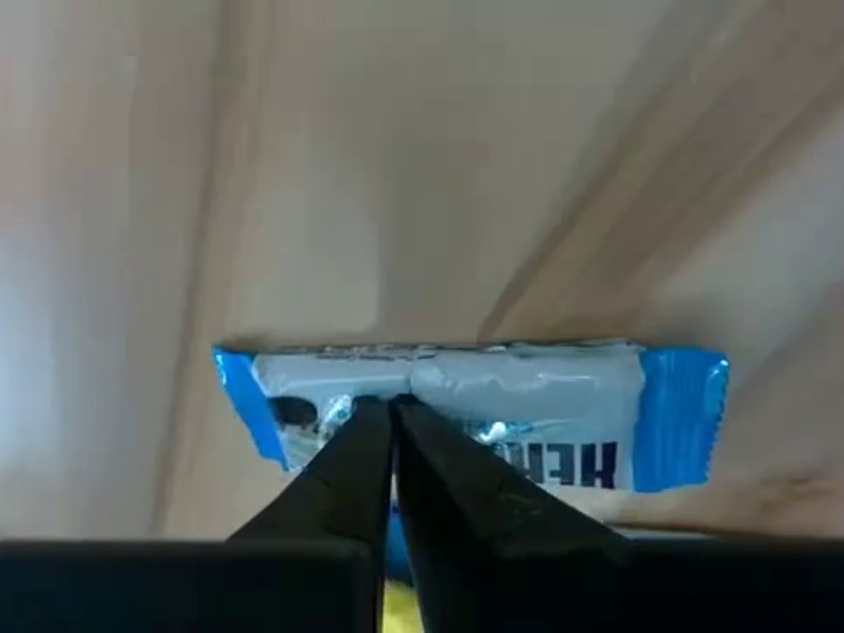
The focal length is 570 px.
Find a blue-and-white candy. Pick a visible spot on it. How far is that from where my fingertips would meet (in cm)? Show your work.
Where the fingertips would meet: at (393, 421), depth ≈ 11.0 cm
Blue-and-white candy: at (477, 396), depth ≈ 10.3 cm
Forward = object depth - fingertip depth = 10.3 - 11.0 = -0.7 cm
Right of the fingertips ≈ 1.5 cm
Down from the fingertips ≈ -0.6 cm
Distance = √(forward² + right² + down²) = √((-0.7)² + 1.5² + (-0.6)²) = 1.8 cm
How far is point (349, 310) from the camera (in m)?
0.108
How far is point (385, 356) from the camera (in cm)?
10.8
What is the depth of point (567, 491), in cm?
11.4
